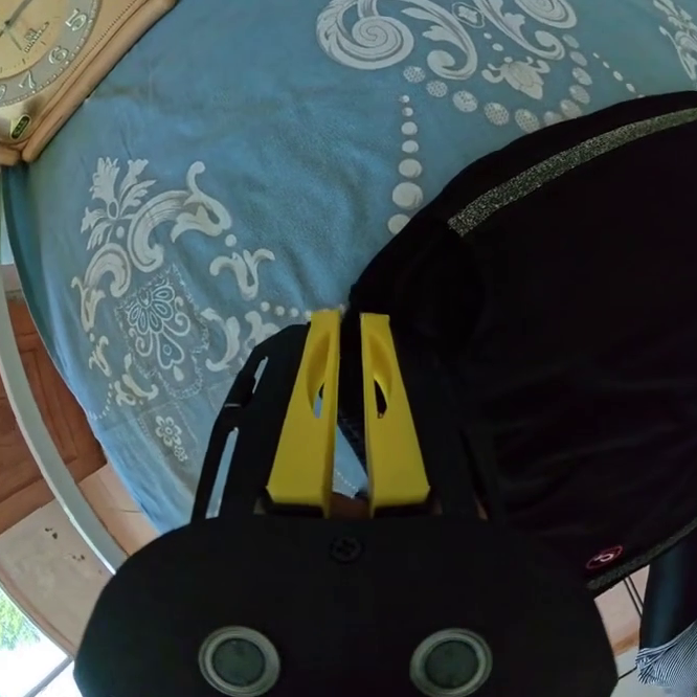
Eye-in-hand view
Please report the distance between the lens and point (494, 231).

152 mm.

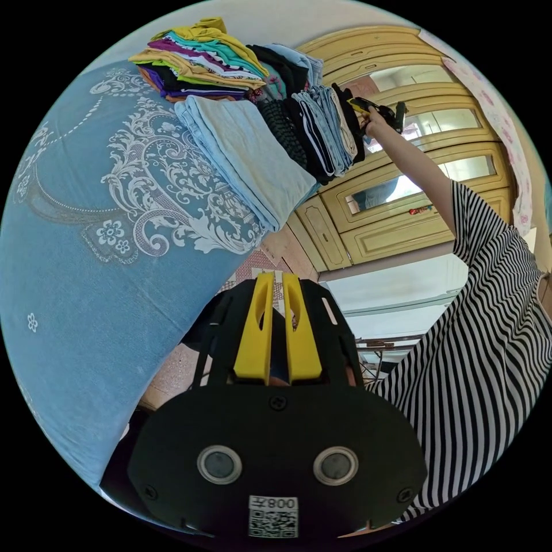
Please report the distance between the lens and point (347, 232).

1256 mm.

